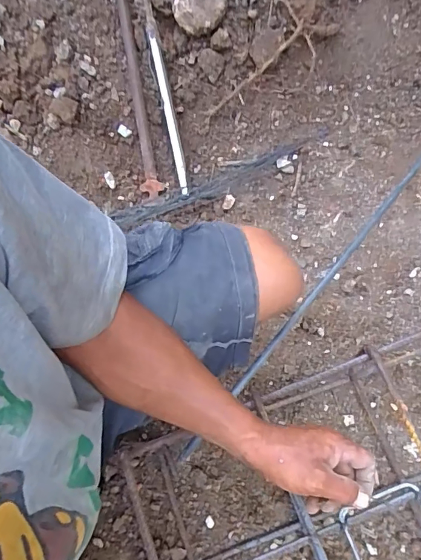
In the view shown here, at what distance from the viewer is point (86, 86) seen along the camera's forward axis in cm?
90.2

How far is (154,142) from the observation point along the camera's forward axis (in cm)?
93.5

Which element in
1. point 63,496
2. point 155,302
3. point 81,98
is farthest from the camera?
point 81,98

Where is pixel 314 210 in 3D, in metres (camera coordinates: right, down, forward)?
(0.197, -0.132, 0.858)

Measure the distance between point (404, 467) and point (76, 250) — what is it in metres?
0.526

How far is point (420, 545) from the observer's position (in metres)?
0.568

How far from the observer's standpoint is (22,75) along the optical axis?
2.944 feet

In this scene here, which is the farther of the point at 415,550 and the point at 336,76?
the point at 336,76

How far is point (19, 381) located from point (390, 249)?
687 millimetres

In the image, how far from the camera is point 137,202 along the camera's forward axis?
0.921m

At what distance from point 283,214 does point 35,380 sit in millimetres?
661

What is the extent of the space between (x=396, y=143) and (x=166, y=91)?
475 mm

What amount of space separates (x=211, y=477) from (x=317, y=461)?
27.6 cm

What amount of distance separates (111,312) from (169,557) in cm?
38.3

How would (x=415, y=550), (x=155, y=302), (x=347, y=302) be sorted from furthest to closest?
(x=347, y=302) > (x=415, y=550) > (x=155, y=302)

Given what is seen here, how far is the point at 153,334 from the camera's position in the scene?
0.411 meters

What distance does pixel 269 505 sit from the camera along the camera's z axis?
61.2 centimetres

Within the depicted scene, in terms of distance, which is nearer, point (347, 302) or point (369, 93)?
point (347, 302)

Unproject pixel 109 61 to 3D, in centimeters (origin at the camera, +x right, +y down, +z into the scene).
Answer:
(-19.6, -42.6, 90.6)

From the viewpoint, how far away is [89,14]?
89.9 centimetres

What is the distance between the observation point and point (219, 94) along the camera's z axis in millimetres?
928

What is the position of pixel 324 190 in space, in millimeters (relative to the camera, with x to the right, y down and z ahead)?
(219, -171, 866)

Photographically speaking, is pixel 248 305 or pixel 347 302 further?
pixel 347 302
